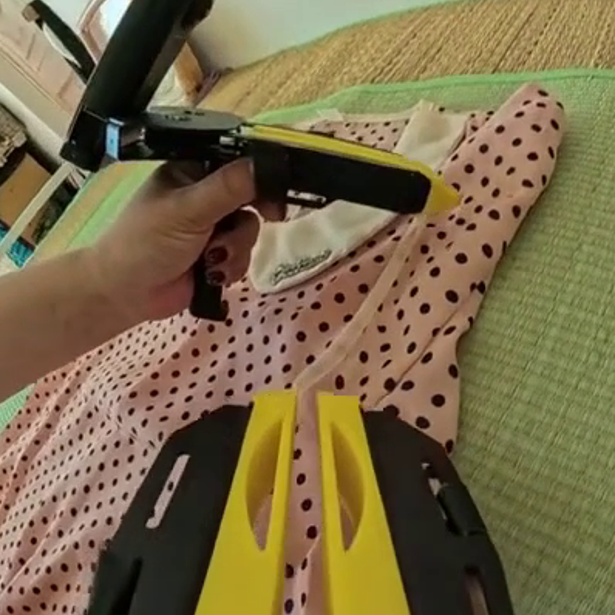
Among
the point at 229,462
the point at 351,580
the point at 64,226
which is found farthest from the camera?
the point at 64,226

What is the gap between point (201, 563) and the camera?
6.5 centimetres

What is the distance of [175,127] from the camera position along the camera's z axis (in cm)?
20.8

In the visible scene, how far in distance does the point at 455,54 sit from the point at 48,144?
7.645 feet

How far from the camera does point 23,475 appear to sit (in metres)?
0.39

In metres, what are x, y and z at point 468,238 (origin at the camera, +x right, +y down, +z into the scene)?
(0.092, -0.042, 0.244)

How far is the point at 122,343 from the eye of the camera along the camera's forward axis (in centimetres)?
41.9

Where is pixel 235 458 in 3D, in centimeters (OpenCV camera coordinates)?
(-1.6, 3.2, 9.0)

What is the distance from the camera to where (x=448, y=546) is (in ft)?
0.23

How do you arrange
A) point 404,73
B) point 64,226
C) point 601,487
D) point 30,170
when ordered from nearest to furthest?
point 601,487 < point 404,73 < point 64,226 < point 30,170

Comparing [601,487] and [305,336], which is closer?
[601,487]

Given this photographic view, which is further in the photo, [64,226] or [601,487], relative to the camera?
[64,226]

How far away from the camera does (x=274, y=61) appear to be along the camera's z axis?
794 millimetres

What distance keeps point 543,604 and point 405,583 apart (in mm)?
112

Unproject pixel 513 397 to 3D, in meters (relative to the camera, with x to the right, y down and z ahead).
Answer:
(0.095, 0.038, 0.184)

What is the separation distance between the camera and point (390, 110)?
1.389 ft

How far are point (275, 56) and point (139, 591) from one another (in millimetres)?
935

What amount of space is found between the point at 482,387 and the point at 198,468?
154 millimetres

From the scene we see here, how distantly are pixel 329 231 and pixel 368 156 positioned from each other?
122mm

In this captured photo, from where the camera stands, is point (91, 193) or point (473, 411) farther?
point (91, 193)

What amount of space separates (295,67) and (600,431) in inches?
28.15

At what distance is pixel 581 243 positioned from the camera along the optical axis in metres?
0.22

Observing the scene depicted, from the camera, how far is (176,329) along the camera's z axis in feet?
1.19
